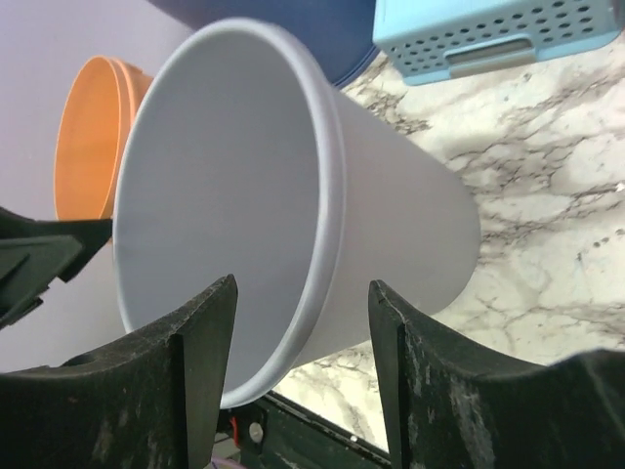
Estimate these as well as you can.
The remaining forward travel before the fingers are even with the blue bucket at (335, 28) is 39.1 centimetres.
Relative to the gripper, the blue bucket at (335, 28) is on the right.
